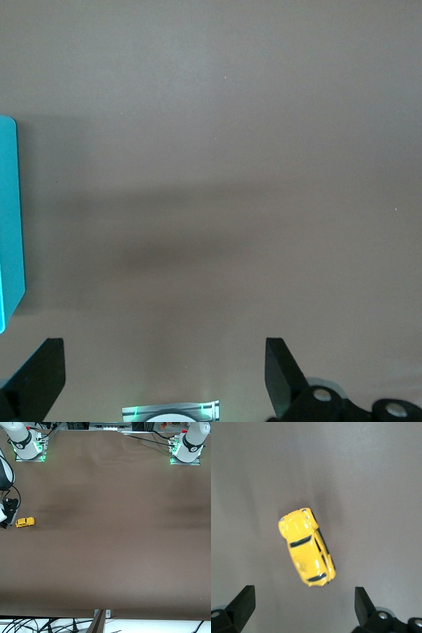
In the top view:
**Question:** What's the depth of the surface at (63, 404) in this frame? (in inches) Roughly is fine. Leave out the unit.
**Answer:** 25

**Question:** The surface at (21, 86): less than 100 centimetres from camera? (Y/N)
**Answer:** Y

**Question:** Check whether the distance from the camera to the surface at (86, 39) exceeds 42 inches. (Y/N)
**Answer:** N

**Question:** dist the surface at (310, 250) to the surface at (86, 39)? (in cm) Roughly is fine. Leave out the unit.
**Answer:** 49

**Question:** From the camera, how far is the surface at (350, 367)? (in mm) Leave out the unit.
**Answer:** 708

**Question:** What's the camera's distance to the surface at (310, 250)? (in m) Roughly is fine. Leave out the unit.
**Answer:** 0.62

